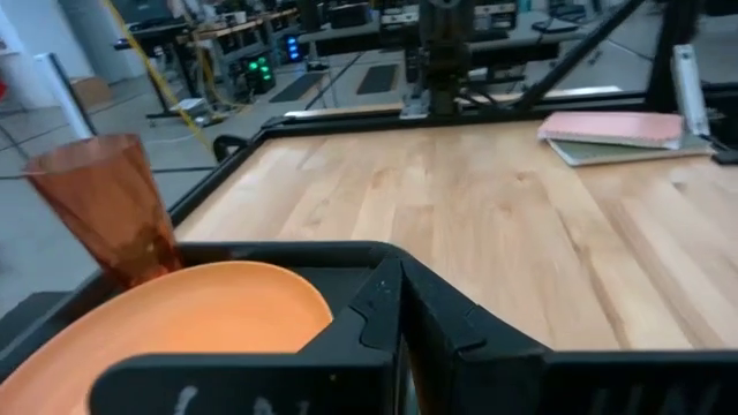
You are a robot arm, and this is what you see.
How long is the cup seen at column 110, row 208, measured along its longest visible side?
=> About 5.8 inches.
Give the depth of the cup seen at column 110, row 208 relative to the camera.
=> I'd estimate 12.9 inches.
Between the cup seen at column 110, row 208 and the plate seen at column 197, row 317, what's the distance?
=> approx 5.0 inches
